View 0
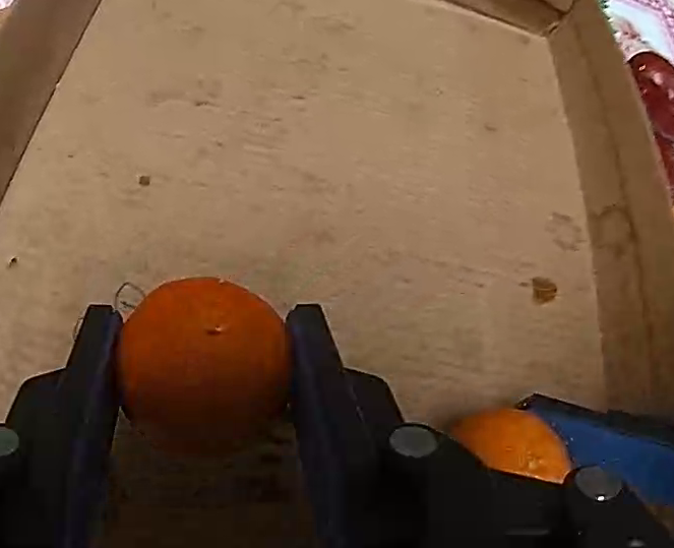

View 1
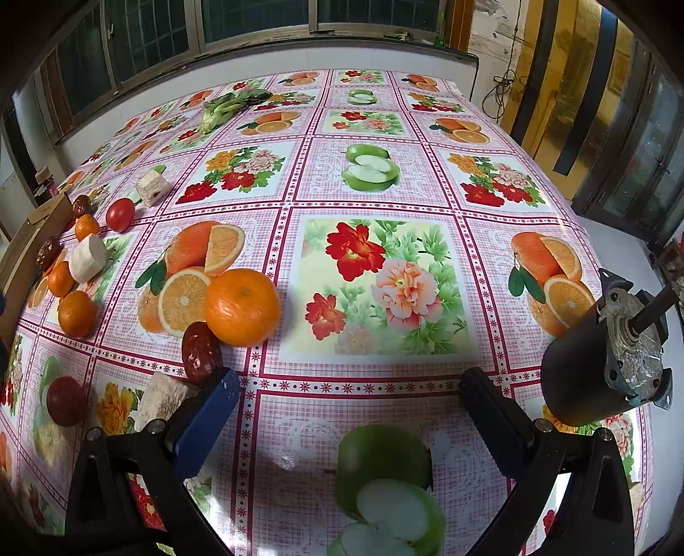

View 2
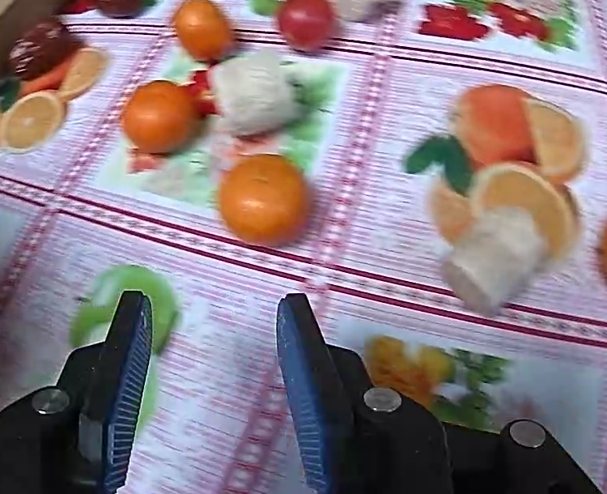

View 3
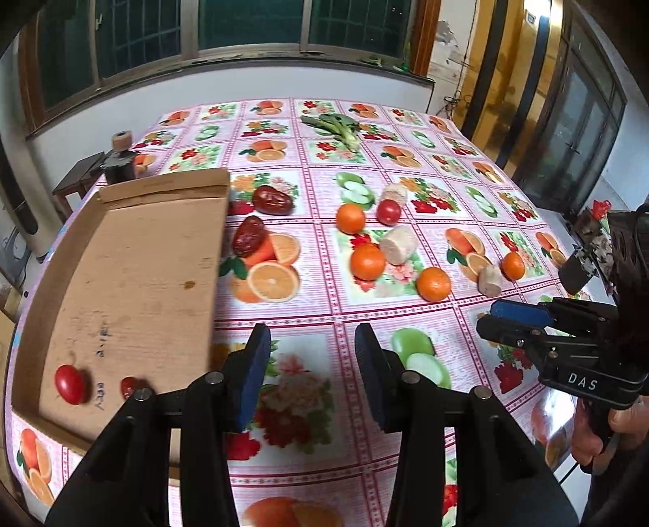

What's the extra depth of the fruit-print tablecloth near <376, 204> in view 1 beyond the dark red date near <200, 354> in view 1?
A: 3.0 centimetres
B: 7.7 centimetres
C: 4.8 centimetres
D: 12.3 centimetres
B
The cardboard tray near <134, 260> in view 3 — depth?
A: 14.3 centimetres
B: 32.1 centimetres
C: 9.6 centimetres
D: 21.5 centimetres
D
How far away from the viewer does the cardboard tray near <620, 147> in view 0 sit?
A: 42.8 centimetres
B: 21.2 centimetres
B
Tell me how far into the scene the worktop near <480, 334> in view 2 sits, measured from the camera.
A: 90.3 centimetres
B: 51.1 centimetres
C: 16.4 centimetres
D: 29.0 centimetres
C
